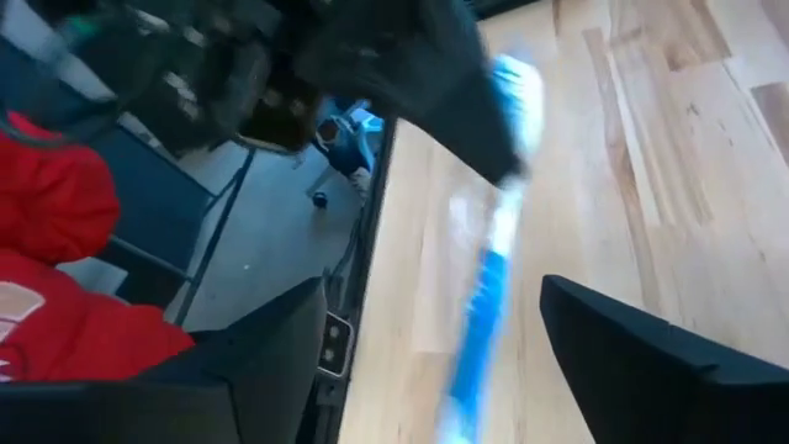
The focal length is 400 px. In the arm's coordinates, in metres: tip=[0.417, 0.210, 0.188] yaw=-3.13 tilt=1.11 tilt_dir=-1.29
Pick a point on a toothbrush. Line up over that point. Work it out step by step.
Toothbrush: at (515, 75)
Spot straight below the gripper: (565, 428)
Gap right in the picture ≈ 0.036 m (measured parallel to the ground, though from here the point appears left of the landing spot)
Gap up in the picture ≈ 0.071 m
Picture right, in the arm's axes = (cos(yaw), sin(yaw)) = (cos(-3.13), sin(-3.13)) = (-1.000, -0.012)
Picture up, in the arm's axes = (-sin(yaw), cos(yaw)) = (0.012, -1.000)
Move = gap right × picture right + gap up × picture up = 0.036 × (-1.000, -0.012) + 0.071 × (0.012, -1.000) = (-0.035, -0.071) m
Target = tip + move = (0.417, 0.210) + (-0.035, -0.071) = (0.382, 0.139) m
Length of the move = √((-0.035)² + (-0.071)²) = 0.079 m
Lined up before the move (within 0.02 m)? 0.079 ≥ 0.02, so no
